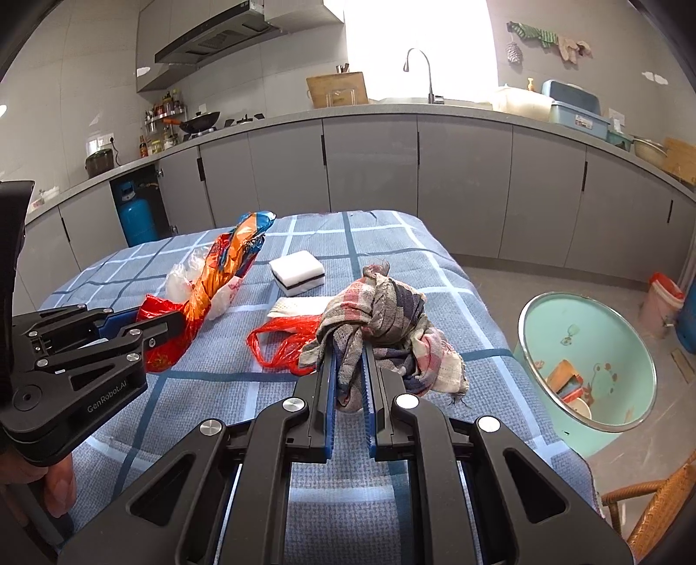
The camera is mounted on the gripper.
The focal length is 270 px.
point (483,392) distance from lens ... 17.8 cm
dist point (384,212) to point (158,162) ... 178.5 cm
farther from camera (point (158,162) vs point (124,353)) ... Point (158,162)
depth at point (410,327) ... 12.8 cm
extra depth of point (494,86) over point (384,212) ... 56.6 cm
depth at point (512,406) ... 16.2 cm
